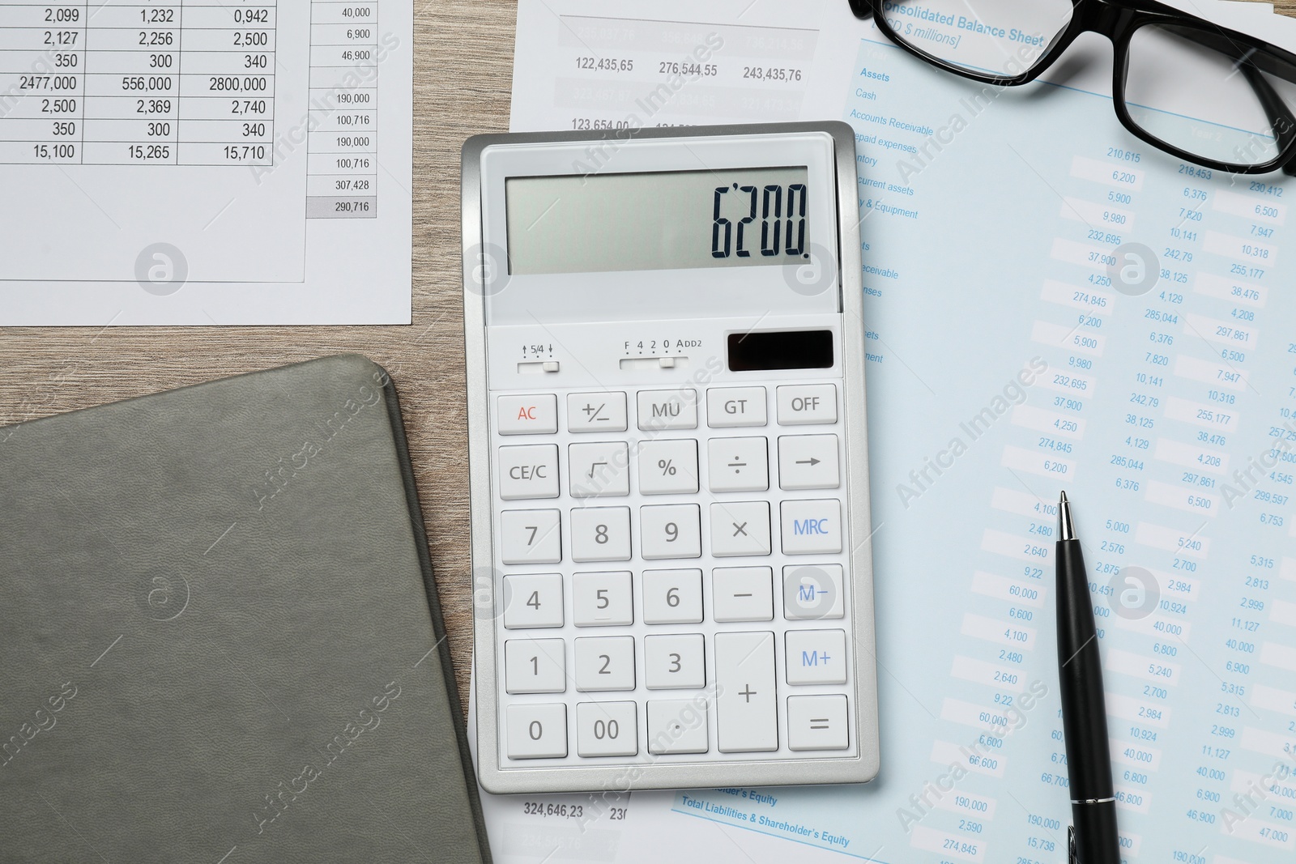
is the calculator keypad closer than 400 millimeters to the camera yep
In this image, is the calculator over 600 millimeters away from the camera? nope
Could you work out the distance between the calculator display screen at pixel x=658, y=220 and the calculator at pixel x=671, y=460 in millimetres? 64 millimeters
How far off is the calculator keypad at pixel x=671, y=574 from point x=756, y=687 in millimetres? 36 millimeters
